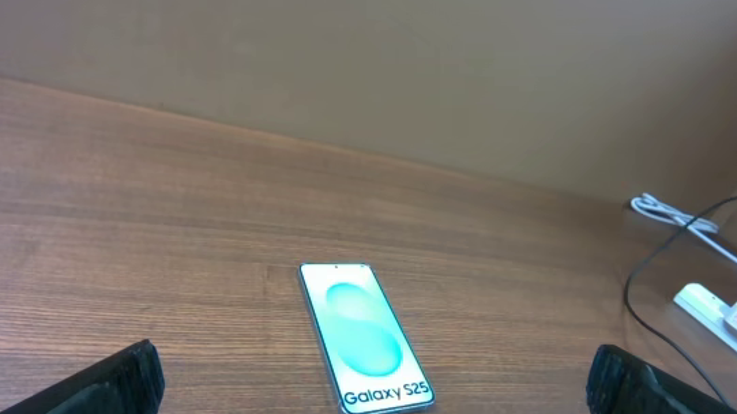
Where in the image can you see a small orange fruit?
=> This image doesn't seem to have a small orange fruit in it.
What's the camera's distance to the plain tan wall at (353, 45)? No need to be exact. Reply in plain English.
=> I'd say 57 centimetres.
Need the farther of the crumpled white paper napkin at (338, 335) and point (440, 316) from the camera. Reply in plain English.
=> I can't see the crumpled white paper napkin here.
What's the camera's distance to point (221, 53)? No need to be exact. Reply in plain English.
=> Roughly 54 centimetres.
